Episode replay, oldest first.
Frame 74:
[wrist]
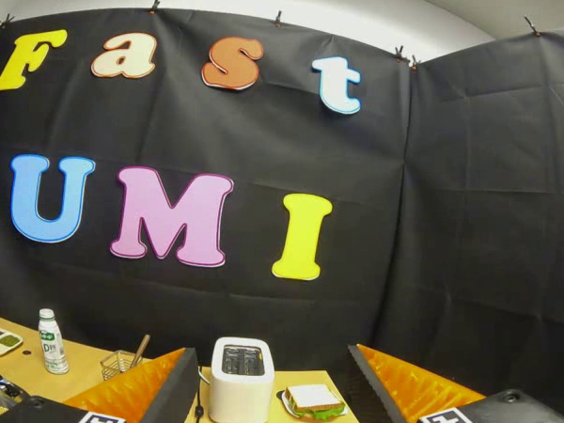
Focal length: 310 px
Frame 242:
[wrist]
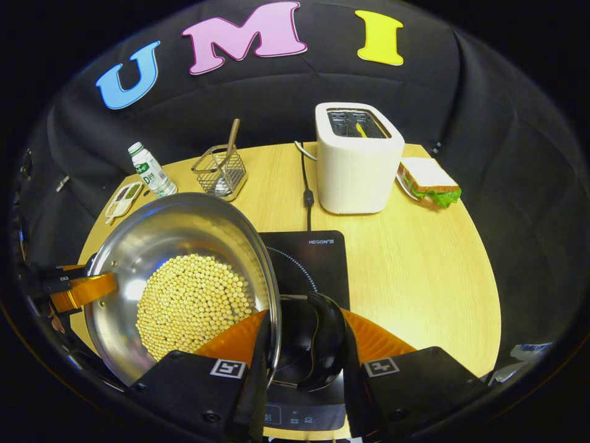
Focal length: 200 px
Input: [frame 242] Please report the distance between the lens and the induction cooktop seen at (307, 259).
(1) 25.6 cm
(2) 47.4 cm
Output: (1)
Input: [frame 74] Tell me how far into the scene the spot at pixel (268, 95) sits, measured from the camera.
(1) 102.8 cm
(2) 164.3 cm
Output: (1)
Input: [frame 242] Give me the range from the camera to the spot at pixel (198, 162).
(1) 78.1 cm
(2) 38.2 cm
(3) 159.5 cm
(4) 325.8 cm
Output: (2)
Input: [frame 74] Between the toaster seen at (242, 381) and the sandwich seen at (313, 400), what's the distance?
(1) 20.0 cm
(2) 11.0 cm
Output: (1)
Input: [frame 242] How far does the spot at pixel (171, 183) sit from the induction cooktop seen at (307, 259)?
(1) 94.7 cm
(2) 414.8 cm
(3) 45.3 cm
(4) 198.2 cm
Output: (3)
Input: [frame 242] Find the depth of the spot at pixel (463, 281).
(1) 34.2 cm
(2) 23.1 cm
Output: (2)
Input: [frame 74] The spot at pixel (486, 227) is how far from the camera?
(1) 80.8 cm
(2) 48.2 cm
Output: (1)
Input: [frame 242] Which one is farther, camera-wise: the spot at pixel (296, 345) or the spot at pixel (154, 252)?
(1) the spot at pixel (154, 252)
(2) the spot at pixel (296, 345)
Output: (1)
